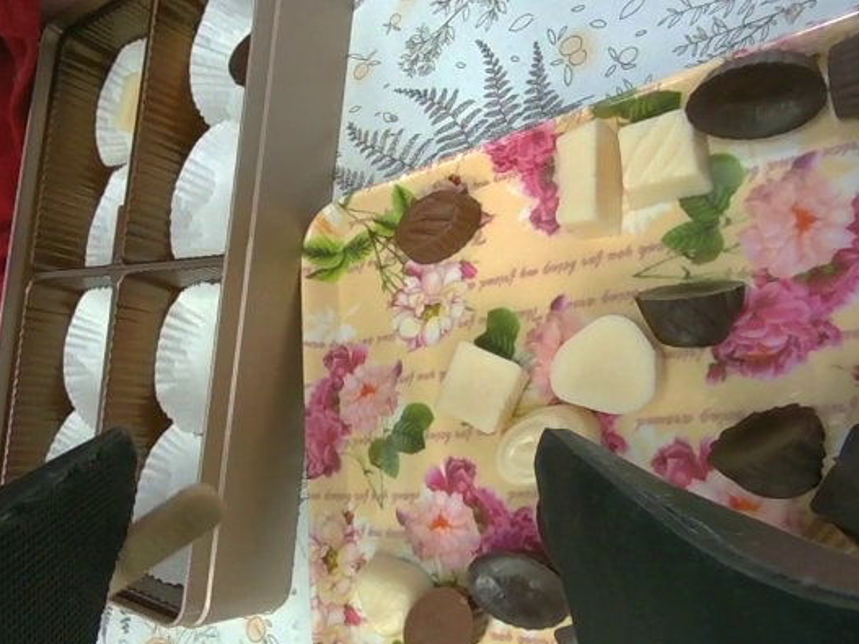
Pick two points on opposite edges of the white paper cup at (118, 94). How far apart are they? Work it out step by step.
Physical size: about 7.6 cm
Edges: (109, 165), (125, 46)
Size in the image = sqrt((125 - 109)^2 + (165 - 46)^2) = 120 px
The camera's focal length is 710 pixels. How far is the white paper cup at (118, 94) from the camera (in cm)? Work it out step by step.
Depth = focal length * physical size / size in the image = 710 * 7.6 / 120 = 45.0 cm
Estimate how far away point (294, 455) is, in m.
0.329
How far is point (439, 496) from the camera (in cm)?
28.0
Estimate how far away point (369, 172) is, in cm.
33.0
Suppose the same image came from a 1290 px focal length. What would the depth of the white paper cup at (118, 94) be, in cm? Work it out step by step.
Depth = focal length * physical size / size in the image = 1290 * 7.6 / 120 = 81.7 cm
